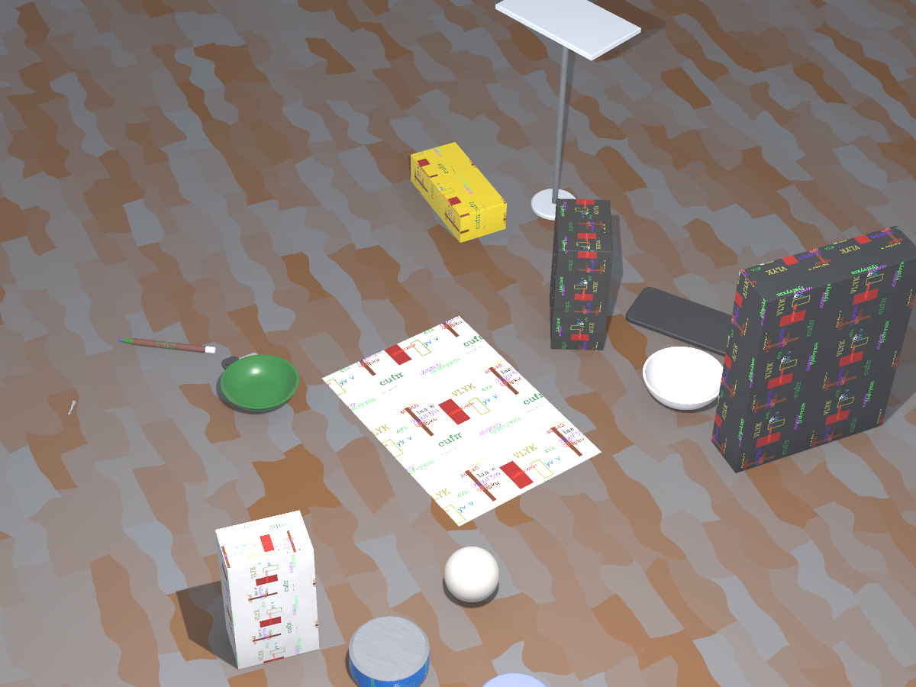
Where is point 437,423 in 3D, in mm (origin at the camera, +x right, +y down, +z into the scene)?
(-25, 97, 2128)

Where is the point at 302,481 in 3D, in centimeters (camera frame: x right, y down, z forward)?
(-18.3, 16.2, 205.4)

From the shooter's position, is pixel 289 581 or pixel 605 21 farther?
pixel 605 21

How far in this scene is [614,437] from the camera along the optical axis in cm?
211.6

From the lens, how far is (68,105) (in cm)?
260.5

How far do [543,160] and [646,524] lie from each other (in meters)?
0.704

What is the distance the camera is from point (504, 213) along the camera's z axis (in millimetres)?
2387

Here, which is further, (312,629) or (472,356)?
(472,356)

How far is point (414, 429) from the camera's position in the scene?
6.954ft

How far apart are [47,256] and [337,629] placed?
75.2 centimetres

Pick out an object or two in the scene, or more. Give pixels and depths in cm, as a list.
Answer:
- bowl (259, 382): 216.9 cm

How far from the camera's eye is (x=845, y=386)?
6.738ft

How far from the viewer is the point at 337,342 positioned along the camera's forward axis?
7.324 ft

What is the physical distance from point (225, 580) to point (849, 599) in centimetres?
69.1

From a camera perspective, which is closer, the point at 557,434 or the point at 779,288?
the point at 779,288

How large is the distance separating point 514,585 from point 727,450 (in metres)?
0.325

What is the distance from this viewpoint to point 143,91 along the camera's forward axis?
2636 millimetres

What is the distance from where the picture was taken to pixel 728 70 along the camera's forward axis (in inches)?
106.51
